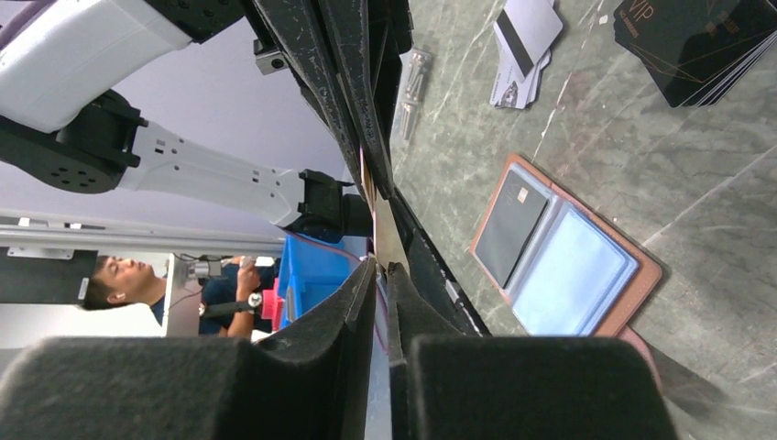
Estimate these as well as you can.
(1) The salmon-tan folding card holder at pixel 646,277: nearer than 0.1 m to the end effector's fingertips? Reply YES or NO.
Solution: NO.
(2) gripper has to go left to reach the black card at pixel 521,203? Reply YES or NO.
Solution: NO.
